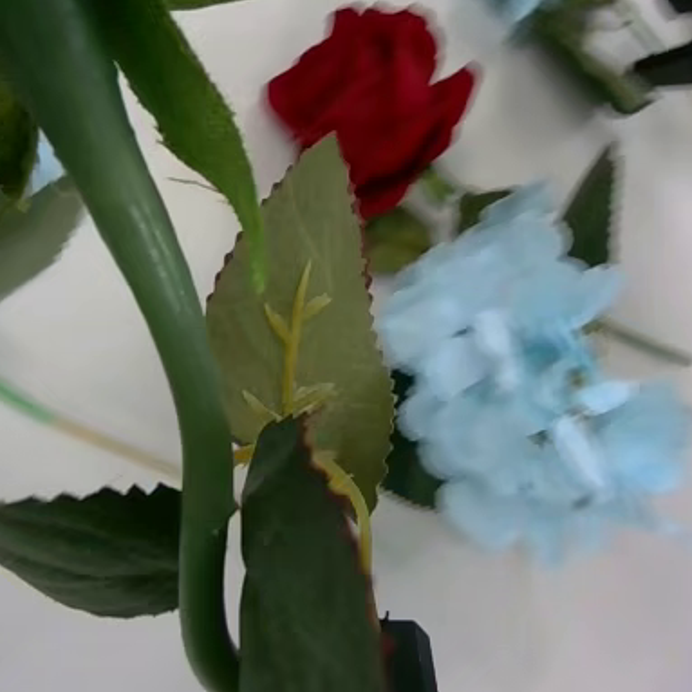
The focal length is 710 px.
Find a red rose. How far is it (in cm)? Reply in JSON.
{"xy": [378, 91], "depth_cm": 29.3}
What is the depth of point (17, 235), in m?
0.272
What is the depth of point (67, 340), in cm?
27.6
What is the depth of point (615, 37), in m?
0.490
